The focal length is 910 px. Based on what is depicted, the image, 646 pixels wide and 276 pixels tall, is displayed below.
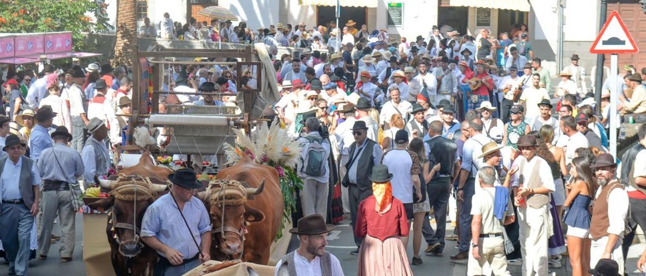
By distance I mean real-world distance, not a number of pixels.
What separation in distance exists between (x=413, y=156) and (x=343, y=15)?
28449mm

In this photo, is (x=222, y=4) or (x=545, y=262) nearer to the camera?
(x=545, y=262)

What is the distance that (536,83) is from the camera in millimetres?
18266

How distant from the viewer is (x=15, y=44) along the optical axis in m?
20.3

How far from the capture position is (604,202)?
9164 millimetres

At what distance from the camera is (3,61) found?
19.6 meters

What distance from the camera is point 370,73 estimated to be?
75.7 ft

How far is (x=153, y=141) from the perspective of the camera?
11.2 metres

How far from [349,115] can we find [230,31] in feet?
61.2

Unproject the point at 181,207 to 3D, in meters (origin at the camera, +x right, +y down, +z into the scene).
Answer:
(-1.21, 0.60, 7.80)

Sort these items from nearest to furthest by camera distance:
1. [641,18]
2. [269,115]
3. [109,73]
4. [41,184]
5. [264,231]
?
[264,231], [41,184], [269,115], [109,73], [641,18]

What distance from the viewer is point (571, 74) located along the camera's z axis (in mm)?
20969

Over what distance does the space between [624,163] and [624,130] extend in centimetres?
593

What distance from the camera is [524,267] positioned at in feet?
34.0

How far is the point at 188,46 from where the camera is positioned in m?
32.2

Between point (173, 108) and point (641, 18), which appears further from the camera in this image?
point (641, 18)

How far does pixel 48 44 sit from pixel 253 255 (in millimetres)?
15207

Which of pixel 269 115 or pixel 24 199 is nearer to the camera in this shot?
pixel 24 199

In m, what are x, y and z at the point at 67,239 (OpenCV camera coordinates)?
(-3.20, 1.28, 11.43)

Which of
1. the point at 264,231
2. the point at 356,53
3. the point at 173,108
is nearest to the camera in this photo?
the point at 264,231

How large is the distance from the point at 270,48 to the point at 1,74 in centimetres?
840

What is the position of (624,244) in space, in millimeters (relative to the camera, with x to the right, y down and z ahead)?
(3393, 1197, 10281)

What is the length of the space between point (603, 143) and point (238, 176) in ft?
22.9
